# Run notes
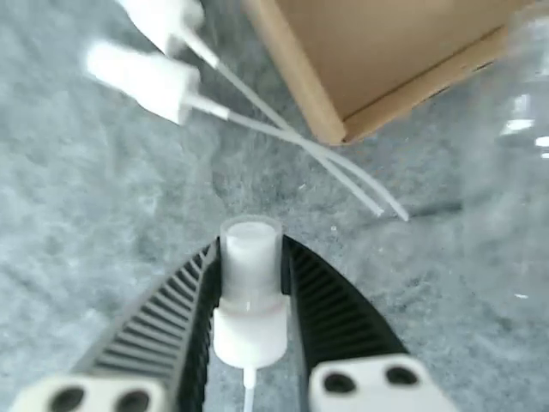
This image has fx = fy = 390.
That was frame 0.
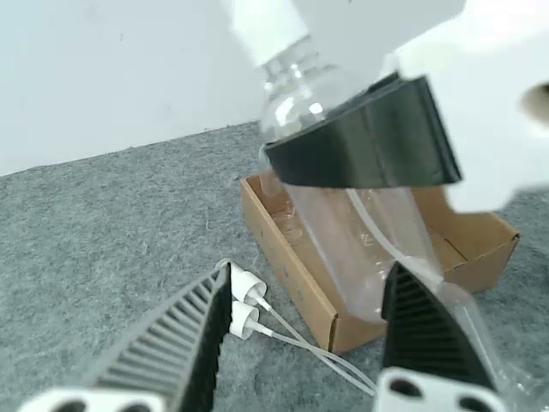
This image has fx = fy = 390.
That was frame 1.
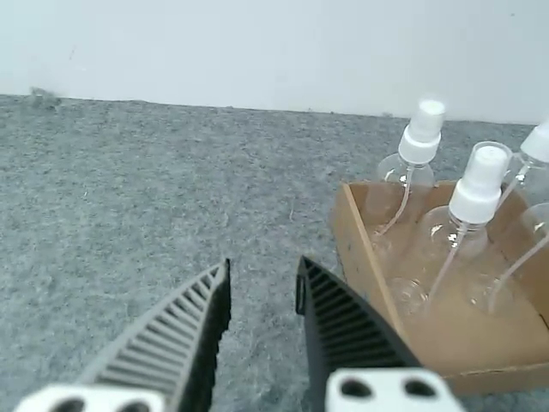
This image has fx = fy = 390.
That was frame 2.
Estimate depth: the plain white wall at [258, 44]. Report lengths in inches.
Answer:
approx. 19.3 in
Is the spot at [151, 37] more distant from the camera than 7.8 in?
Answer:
yes
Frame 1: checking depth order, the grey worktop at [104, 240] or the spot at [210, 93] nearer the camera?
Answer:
the grey worktop at [104, 240]
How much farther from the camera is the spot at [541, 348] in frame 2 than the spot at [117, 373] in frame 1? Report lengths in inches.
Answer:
9.1 in
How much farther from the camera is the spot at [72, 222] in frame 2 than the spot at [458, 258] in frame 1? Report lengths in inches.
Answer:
2.6 in
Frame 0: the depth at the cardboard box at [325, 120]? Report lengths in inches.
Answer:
approx. 4.8 in
